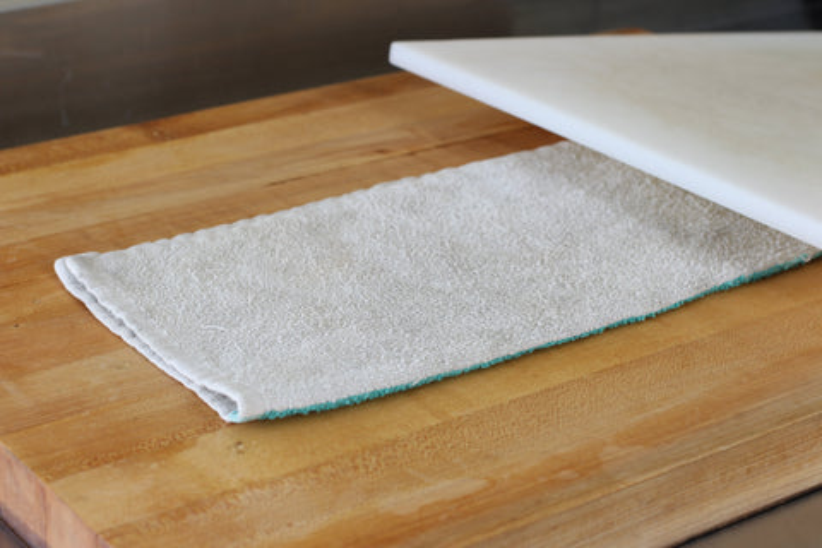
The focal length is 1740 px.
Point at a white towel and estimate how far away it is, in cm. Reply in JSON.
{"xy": [420, 281], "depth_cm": 75.4}
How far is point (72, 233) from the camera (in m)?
0.80
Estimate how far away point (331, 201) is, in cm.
83.0
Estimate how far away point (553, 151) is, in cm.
90.1
